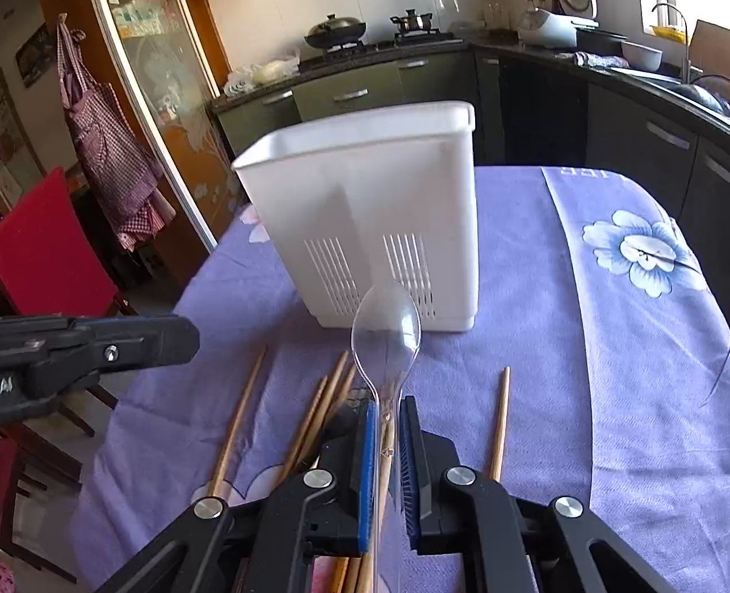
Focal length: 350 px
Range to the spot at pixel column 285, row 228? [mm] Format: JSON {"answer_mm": 220}
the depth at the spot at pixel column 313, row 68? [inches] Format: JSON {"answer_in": 55.1}
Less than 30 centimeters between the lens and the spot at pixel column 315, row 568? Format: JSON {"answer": true}
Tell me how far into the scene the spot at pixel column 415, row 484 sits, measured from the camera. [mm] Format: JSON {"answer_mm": 75}
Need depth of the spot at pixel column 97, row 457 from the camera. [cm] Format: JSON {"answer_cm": 25.2}
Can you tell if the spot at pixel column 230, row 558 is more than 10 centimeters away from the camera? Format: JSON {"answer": false}
